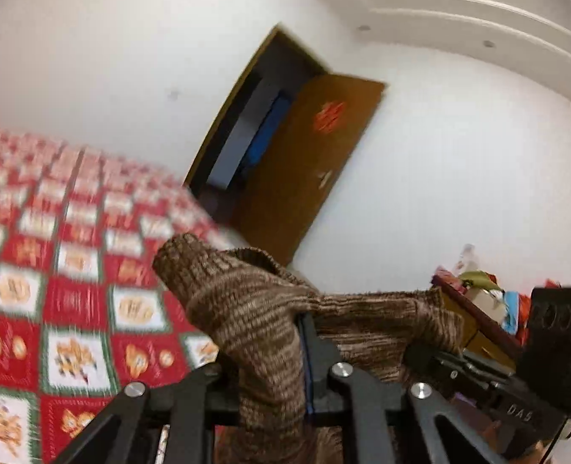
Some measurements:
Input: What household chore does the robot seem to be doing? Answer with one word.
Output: Laundry
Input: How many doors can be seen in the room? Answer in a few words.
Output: Just one door
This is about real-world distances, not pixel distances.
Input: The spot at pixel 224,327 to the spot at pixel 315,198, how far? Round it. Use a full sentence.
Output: The estimated distance from the spot at pixel 315,198 to the spot at pixel 224,327 is 220 cm.
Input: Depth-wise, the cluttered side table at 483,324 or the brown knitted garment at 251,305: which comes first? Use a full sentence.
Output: Of the cluttered side table at 483,324 and the brown knitted garment at 251,305, the lower depth value goes to the brown knitted garment.
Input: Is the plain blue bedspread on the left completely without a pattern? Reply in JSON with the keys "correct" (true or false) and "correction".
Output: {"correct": false, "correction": "The bedspread is mainly red and has a pattern of squares, many of them white."}
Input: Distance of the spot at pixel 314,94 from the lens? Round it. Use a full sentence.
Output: The distance from the camera to the spot at pixel 314,94 is 242 cm.
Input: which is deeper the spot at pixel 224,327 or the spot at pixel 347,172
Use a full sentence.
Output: Of the spot at pixel 224,327 and the spot at pixel 347,172, the more remote from the camera is the spot at pixel 347,172.
